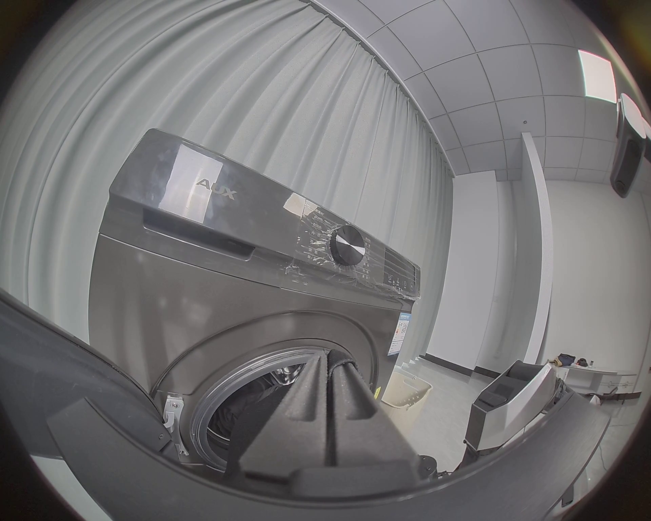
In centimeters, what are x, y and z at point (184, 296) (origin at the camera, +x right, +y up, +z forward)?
(-14.6, -3.9, 15.2)

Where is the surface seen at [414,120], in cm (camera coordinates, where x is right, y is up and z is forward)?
(103.0, 160.7, 157.2)

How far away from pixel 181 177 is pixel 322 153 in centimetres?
91.2

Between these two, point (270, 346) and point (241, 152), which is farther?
point (241, 152)

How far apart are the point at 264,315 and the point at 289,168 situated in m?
0.76

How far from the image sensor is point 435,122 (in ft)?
5.59

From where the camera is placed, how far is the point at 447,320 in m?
2.04

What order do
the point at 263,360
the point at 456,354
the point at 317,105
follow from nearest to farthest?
1. the point at 263,360
2. the point at 317,105
3. the point at 456,354

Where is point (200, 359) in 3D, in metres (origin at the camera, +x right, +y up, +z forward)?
(-0.151, -0.121, 0.168)

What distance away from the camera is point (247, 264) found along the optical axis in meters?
0.19

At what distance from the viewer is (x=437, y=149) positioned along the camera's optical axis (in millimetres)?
2034

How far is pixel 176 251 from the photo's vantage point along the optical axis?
0.14m

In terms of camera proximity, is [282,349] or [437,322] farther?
[437,322]

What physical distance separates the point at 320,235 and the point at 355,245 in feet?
0.20

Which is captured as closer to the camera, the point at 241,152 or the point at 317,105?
the point at 241,152

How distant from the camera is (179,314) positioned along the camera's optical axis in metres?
0.15

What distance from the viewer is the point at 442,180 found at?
6.883 ft

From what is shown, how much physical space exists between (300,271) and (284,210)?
79 millimetres

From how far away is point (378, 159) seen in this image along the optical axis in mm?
1168

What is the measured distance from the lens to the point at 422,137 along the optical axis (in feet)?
5.55

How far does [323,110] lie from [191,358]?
125.5cm

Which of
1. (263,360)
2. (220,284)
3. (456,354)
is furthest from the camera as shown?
(456,354)

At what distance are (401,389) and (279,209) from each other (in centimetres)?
111.7
